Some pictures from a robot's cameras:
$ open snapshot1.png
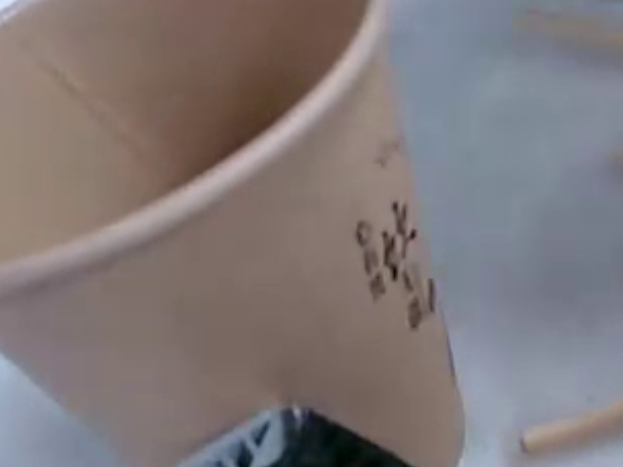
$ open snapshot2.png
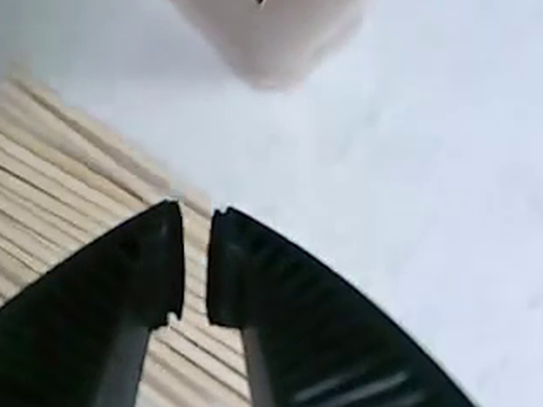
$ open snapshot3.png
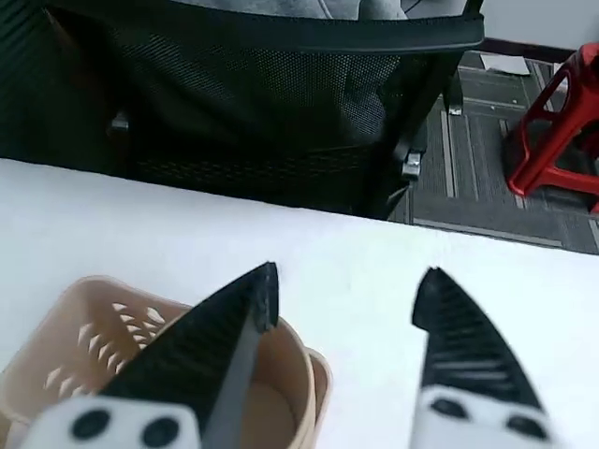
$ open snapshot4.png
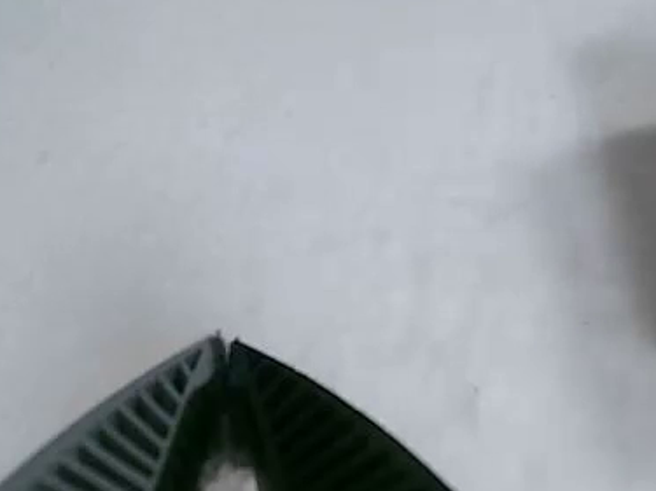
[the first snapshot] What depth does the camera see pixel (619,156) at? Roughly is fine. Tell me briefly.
That's 0.17 m.

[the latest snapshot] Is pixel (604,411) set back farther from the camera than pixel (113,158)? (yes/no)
No.

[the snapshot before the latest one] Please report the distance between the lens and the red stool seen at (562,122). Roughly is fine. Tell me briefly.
Approximately 1.28 m.

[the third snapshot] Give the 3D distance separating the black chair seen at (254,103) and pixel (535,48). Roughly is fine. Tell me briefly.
It comes to 1.83 m.

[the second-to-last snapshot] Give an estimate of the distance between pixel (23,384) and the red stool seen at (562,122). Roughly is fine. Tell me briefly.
Somewhere around 1.48 m.

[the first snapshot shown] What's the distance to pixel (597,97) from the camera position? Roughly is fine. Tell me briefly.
Depth: 0.18 m.

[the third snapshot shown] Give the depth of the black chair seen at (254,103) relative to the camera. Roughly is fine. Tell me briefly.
Close to 0.55 m.

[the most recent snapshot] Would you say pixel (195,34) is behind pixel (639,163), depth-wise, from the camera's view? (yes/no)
Yes.

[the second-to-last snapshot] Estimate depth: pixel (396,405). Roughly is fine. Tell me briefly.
0.34 m.

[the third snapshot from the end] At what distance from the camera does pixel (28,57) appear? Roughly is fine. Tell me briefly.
The depth is 0.32 m.

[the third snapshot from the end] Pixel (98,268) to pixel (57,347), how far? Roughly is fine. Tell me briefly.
0.02 m or so.

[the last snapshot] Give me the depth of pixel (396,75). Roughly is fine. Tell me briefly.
I'd estimate 0.23 m.

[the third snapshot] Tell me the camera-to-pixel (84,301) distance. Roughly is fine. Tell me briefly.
Maybe 0.24 m.

